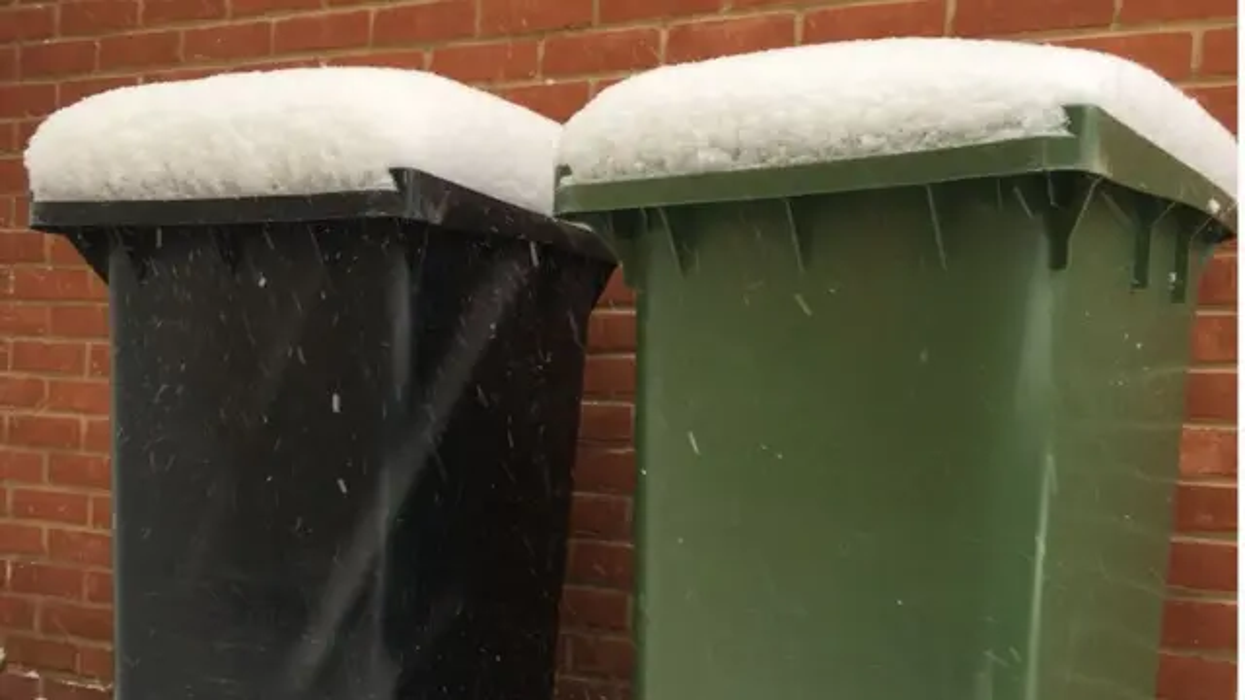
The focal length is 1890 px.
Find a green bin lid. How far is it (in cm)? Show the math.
Pixel: (923, 168)
Opposite edges: (567, 150), (1232, 144)
Apparent size = sqrt((1232 - 567)^2 + (150 - 144)^2) = 665 px
True size ≈ 73.8 cm
Distance = focal length * true size / apparent size = 1890 * 73.8 / 665 = 209.7 cm
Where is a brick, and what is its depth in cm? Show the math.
Pixel: (1146, 51)
Opposite edges: (1059, 41), (1191, 57)
Apparent size = sqrt((1191 - 1059)^2 + (57 - 41)^2) = 133 px
True size ≈ 19.5 cm
Distance = focal length * true size / apparent size = 1890 * 19.5 / 133 = 277.1 cm
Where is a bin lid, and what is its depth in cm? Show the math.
Pixel: (888, 127)
Opposite edges: (567, 133), (1214, 121)
Apparent size = sqrt((1214 - 567)^2 + (133 - 121)^2) = 647 px
True size ≈ 72.2 cm
Distance = focal length * true size / apparent size = 1890 * 72.2 / 647 = 210.9 cm
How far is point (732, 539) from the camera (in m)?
2.227
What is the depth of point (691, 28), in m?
3.129
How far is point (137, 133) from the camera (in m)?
2.476
